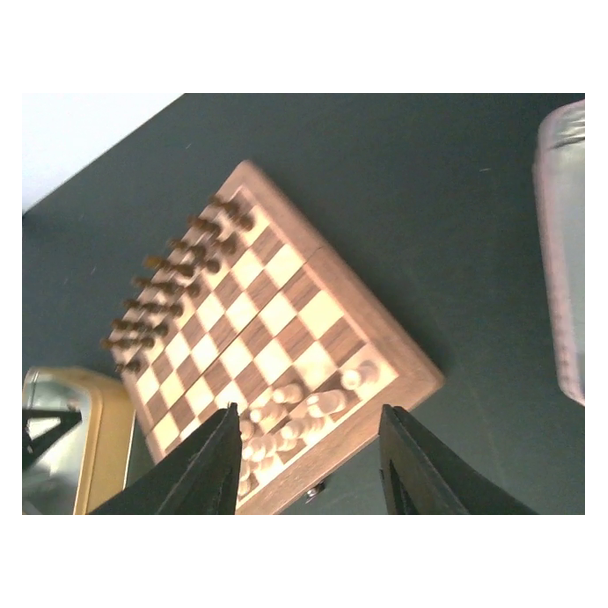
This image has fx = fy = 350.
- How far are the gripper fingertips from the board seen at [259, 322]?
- ~22.5 centimetres
